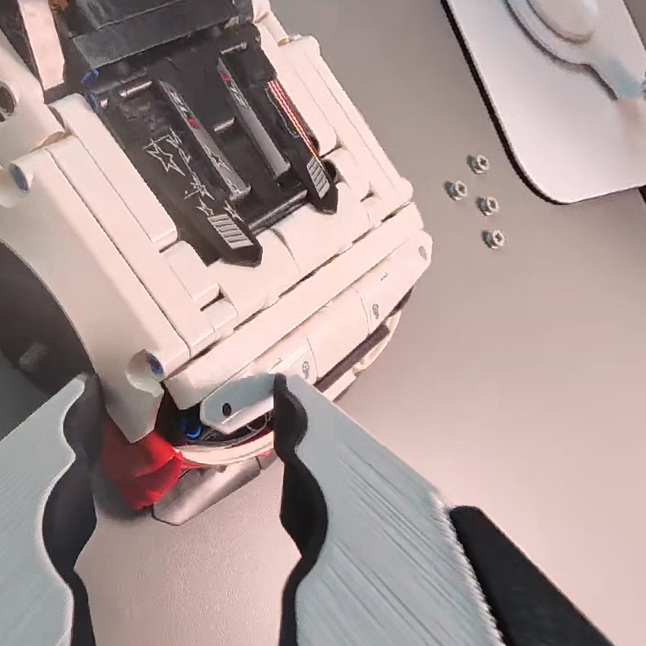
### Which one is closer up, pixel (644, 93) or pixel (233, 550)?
pixel (233, 550)

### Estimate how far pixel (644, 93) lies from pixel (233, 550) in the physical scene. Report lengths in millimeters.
Around 354 millimetres.

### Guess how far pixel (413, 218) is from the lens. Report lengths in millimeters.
200 millimetres or so.

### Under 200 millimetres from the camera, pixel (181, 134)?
yes

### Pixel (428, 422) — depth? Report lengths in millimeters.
About 251 millimetres from the camera.

